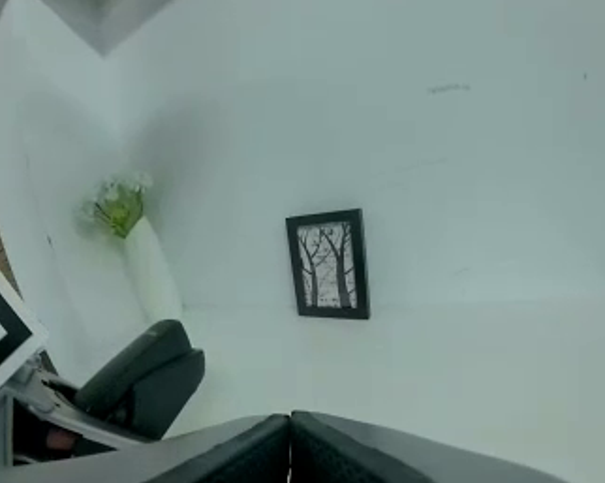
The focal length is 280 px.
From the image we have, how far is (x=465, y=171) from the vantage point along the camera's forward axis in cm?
32.1

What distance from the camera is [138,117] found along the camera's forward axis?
0.482 m

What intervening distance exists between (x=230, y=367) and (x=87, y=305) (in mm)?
302

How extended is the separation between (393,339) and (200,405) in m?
0.246

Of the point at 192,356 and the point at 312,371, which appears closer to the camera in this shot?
the point at 192,356

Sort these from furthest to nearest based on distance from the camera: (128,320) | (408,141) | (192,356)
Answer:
(128,320)
(408,141)
(192,356)

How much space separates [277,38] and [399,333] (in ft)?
1.415

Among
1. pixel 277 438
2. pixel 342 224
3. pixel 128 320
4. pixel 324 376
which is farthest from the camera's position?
pixel 128 320

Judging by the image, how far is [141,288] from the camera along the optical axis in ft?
1.561

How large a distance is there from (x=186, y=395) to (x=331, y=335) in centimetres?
22.7

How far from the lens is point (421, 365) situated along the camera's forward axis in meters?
0.275

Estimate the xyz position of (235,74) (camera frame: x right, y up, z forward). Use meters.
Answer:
(-0.098, 0.252, 0.393)

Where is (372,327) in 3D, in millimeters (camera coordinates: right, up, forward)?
(95, -115, 363)

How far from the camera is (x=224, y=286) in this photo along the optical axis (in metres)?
0.503

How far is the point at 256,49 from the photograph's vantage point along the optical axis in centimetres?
37.3

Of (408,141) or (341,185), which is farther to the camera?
(341,185)

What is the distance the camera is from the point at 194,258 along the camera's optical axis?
0.512 meters

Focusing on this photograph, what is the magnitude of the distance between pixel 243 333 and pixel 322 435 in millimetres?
359

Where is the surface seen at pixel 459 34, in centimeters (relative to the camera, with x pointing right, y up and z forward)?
(18.6, 25.0, 28.0)

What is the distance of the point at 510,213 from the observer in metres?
0.310

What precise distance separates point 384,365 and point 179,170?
44.5cm

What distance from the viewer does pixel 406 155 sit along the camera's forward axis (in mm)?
342

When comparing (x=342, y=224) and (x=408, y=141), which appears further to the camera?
(x=342, y=224)
